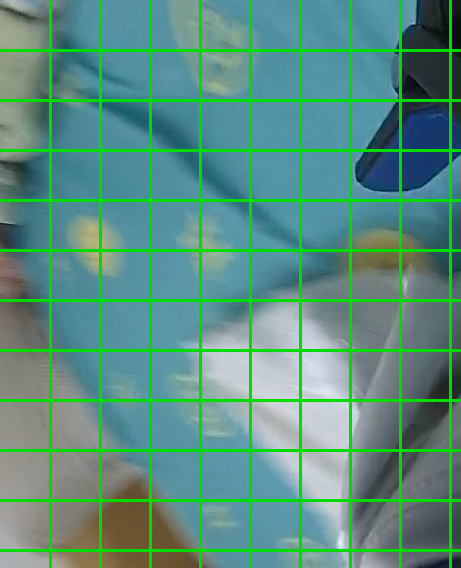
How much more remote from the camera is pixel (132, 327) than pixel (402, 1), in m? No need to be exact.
0.42
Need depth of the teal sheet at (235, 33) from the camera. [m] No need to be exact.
0.37
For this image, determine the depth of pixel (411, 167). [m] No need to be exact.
0.12
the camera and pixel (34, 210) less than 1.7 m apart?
Yes.
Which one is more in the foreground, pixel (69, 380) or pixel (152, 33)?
pixel (152, 33)
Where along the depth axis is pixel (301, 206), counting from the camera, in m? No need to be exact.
0.38
